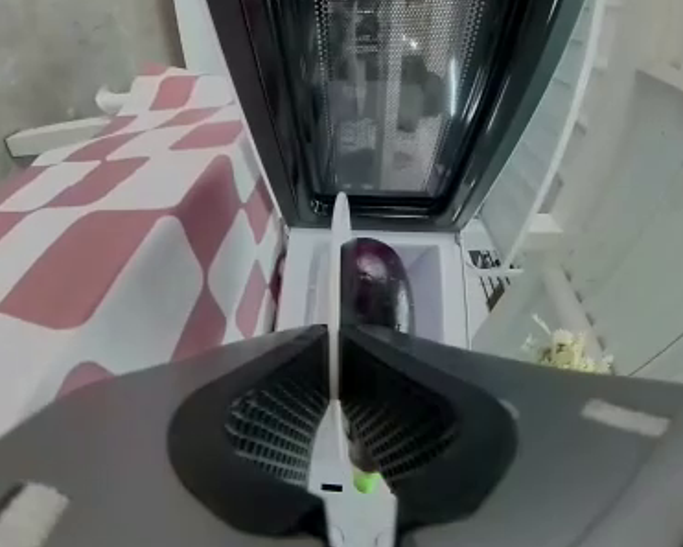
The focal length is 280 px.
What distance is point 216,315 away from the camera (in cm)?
22.6

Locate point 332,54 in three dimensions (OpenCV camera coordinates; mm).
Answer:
(-6, -145, 147)

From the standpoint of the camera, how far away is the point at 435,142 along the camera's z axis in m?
0.22

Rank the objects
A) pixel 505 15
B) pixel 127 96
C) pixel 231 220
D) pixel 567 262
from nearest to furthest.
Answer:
pixel 505 15 → pixel 231 220 → pixel 127 96 → pixel 567 262

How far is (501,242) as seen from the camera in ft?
5.55

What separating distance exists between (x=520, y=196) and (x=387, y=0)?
1.69m

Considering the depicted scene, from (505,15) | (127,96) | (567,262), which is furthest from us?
(567,262)

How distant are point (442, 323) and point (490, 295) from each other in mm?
4563

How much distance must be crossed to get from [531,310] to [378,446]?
132.66 inches

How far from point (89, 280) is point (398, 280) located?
14.9 cm

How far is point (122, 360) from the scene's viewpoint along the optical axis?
0.402 feet

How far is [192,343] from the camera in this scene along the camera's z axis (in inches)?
7.59

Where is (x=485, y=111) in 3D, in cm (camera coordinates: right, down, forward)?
(11.6, -12.1, 17.7)

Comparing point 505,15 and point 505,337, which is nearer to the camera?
point 505,15

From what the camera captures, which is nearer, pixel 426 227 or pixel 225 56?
pixel 225 56

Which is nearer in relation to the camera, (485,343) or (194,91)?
(194,91)

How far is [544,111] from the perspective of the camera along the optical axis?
1075 mm

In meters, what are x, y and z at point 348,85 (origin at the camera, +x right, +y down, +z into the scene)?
(0.006, -0.138, 0.173)

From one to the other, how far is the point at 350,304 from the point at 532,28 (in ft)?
0.65

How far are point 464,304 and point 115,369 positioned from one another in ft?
1.16

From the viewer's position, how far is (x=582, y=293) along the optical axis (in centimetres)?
208.1

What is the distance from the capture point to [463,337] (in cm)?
34.2

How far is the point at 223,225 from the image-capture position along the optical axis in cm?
22.1
